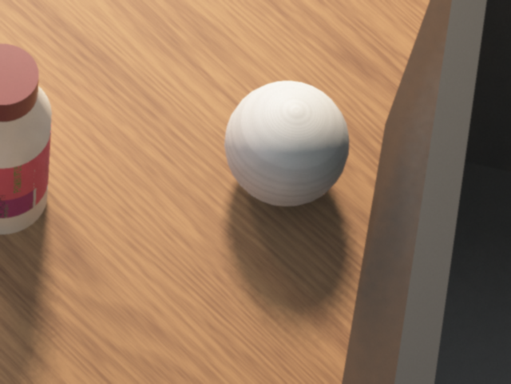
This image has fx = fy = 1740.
| distance between the spot at pixel x=15, y=373 and the ball at x=287, y=143 (cm) | 15.4 |
| d(the spot at pixel x=20, y=79, the spot at pixel x=330, y=123) (cm) | 14.5 |
| the ball at x=287, y=143 observed depth (cm) | 76.3 |
| depth of the spot at pixel x=255, y=131 (cm) | 76.7 |
| the spot at pixel x=476, y=202 or the spot at pixel x=20, y=79 nearer camera | spot at pixel x=20, y=79 |
| measured depth of the spot at pixel x=42, y=66 (cm) | 82.9 |
| lens-to-spot at pixel x=481, y=354 distance (cm) | 77.9 |
